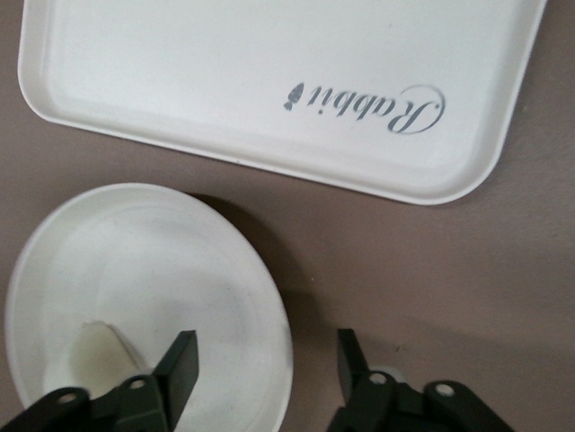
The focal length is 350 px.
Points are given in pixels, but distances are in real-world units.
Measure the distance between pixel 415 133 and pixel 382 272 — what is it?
0.079 meters

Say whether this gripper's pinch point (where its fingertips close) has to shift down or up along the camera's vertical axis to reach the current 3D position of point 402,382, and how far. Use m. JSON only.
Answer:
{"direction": "down", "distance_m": 0.034}

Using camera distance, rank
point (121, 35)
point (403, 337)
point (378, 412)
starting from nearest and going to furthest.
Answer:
point (378, 412) → point (403, 337) → point (121, 35)

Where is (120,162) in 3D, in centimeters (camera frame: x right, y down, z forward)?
(-11.5, -3.7, 23.6)

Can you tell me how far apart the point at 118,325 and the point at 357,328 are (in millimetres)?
162

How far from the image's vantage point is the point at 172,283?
22.6 centimetres

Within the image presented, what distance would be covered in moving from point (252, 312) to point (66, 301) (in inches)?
5.12

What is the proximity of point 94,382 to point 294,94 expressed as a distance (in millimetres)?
222

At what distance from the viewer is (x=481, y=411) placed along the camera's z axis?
0.308ft

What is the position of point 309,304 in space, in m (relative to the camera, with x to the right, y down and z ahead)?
(0.012, 0.053, 0.211)

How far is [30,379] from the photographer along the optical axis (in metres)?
0.223

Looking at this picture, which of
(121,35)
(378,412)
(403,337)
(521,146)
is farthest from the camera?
(121,35)

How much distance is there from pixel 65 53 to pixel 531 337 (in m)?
0.340

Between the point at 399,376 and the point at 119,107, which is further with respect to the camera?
the point at 119,107

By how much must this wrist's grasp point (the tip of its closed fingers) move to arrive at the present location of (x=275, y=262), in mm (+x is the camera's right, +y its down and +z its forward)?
(2, -32, 50)

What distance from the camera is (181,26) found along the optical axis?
21.3 cm

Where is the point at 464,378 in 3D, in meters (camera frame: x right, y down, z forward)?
(0.097, 0.090, 0.192)

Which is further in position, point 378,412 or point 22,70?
point 22,70

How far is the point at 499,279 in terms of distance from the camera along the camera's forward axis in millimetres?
184

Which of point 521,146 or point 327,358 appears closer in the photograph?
point 521,146

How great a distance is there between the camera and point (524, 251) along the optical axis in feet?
0.592

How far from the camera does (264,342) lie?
210 mm

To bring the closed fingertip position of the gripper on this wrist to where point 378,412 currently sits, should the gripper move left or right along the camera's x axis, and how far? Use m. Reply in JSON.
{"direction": "right", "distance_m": 0.034}

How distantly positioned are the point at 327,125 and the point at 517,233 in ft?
0.381

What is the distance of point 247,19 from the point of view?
0.666 ft

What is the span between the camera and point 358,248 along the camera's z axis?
201 mm

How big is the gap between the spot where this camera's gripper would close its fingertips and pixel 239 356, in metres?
0.064
